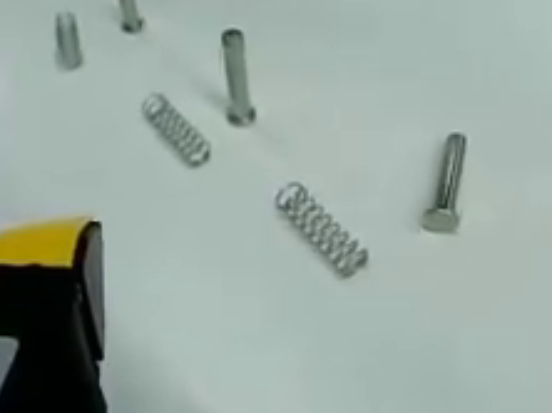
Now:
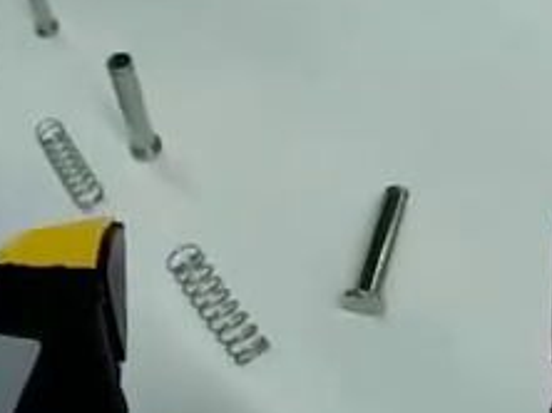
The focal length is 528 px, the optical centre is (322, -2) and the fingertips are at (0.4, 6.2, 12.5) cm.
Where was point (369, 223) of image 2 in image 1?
[437, 163]
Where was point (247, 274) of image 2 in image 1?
[342, 206]
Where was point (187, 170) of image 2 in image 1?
[280, 132]
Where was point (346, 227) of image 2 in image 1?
[418, 166]
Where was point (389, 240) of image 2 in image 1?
[455, 173]
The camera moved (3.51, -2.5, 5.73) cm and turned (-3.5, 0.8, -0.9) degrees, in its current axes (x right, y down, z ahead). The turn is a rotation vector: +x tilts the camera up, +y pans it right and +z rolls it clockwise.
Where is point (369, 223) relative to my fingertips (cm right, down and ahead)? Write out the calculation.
Match in image 1: (437, 163)
Lens distortion: large, but it has little effect on this depth
Without the rotation = (437, 163) rotated by (3.5, -0.8, 0.9) degrees = (425, 129)
Shift in y = 129 - 223 = -94 px
Pixels from centre = 129 - (-2) = 131 px
Depth = (focal length × move down - pixels from centre × move ahead) / shift = (528 × (-2.5) - 131 × 5.73) / (-94) = (-1320 - 750.63) / (-94) = -2070.63 / (-94) = 22.0 cm
Right of the camera ≈ 2.1 cm
Down from the camera ≈ 10.0 cm
From the fingertips = (right, down, depth) - fingertips = (2.1, 10.0, 22.0) - (0.4, 6.2, 12.5) = (1.7, 3.8, 9.5) cm
Between the fingers? no
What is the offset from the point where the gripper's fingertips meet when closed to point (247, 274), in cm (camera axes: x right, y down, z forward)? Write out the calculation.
Match in image 1: (342, 206)
Lens distortion: too large to triangulate
Depth by eye ≈ 18.9 cm
Right of the camera ≈ -3.0 cm
Down from the camera ≈ 11.1 cm
From the fingertips = (right, down, depth) - fingertips = (-3.0, 11.1, 18.9) - (0.4, 6.2, 12.5) = (-3.4, 4.9, 6.4) cm
Between the fingers? no
